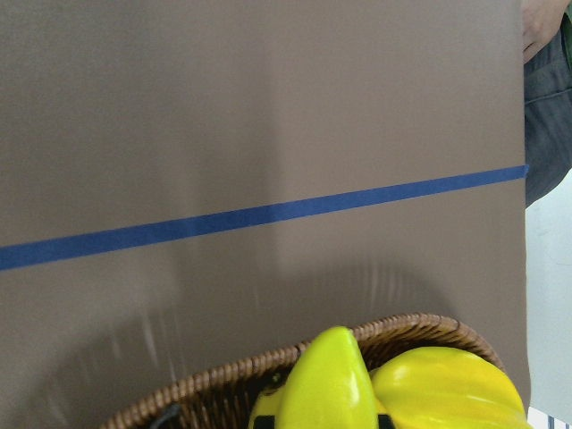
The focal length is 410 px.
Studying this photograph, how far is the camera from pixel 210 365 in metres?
0.218

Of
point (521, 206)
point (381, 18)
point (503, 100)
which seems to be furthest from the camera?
point (521, 206)

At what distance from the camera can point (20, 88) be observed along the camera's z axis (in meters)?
0.170

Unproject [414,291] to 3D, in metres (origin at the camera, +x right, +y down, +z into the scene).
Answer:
(0.087, 0.054, 0.280)

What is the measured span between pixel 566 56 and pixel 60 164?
858 millimetres

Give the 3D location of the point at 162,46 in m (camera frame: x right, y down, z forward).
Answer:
(-0.059, -0.079, 0.194)

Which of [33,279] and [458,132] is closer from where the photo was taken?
[33,279]

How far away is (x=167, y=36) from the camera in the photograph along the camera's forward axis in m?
0.195

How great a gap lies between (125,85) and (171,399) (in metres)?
0.139

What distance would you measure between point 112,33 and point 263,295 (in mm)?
149

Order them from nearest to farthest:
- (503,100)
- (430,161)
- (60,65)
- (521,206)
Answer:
(60,65) → (430,161) → (503,100) → (521,206)

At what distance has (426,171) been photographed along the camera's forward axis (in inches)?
10.91

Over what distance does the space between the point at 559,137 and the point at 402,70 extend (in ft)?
2.205

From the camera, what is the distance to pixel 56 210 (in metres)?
0.180

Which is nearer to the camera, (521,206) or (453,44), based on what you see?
(453,44)

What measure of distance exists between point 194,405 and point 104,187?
0.347 ft

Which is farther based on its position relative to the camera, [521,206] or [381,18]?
[521,206]

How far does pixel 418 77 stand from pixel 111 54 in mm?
185

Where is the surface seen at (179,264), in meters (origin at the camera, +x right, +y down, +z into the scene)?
(-0.054, 0.026, 0.206)

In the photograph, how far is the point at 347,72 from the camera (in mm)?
242

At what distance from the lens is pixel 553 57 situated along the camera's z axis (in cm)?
72.8

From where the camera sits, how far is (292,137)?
230 mm

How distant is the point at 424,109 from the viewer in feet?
0.890
